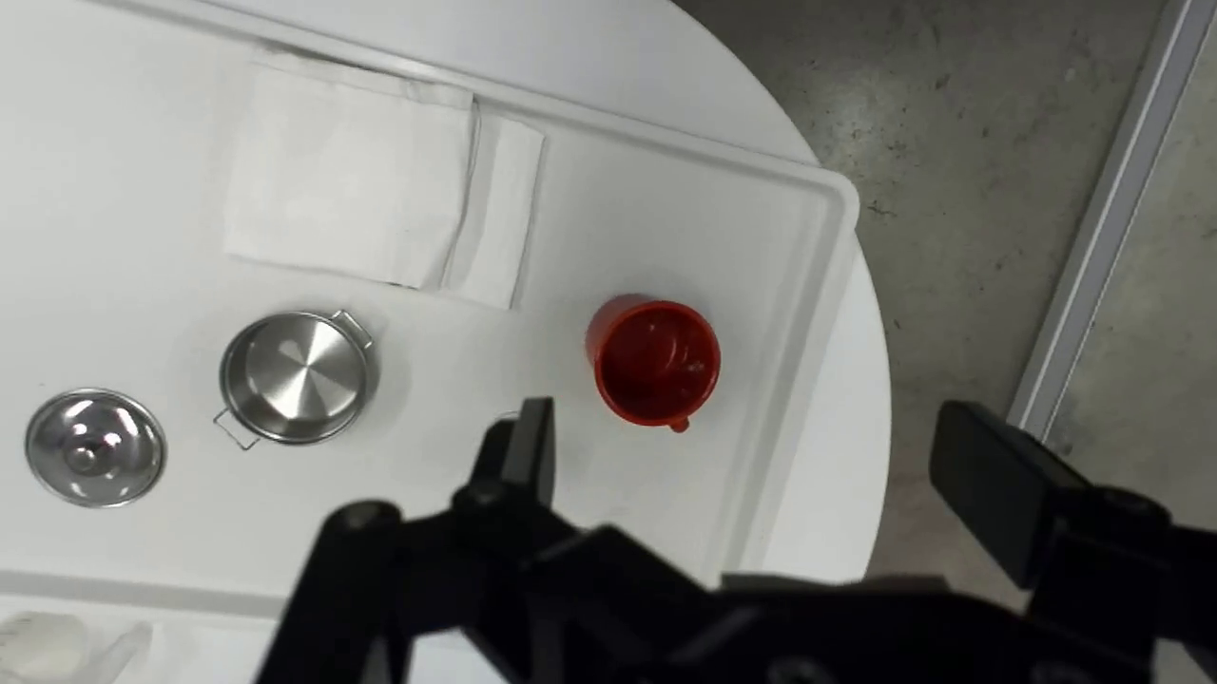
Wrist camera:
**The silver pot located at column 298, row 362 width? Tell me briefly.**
About 4.1 inches across.

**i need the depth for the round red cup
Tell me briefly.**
About 22.1 inches from the camera.

